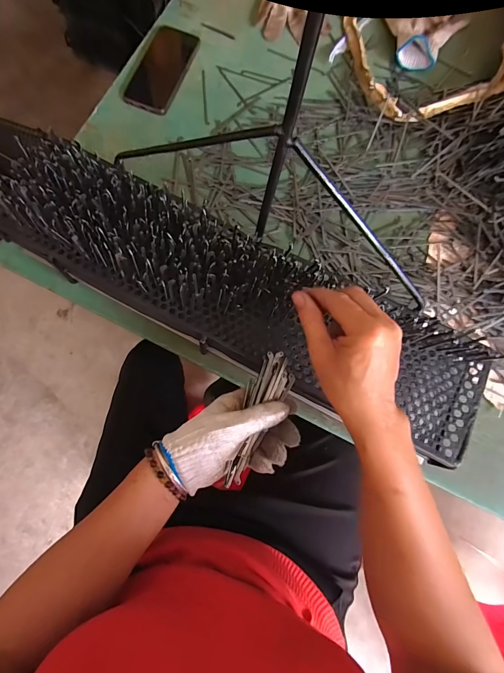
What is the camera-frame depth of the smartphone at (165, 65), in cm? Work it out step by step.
Edges: (180, 30), (141, 108)
Physical size parallel to the image plane: about 14.6 cm
Size in the image = sqrt((180 - 141)^2 + (108 - 30)^2) = 87 px
Focal length: about 330 px
Depth = focal length * physical size / size in the image = 330 * 14.6 / 87 = 55.4 cm
